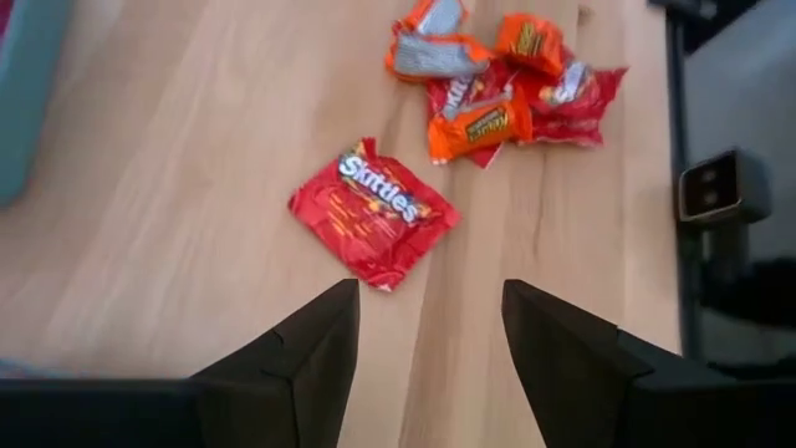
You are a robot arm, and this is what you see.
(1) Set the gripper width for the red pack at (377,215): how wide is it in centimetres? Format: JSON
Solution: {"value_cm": 8.2}
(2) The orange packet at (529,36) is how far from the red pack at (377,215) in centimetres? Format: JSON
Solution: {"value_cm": 18.8}
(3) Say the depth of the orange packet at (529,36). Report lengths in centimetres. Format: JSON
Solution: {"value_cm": 30.6}
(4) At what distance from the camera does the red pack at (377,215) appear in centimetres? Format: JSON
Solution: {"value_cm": 24.7}
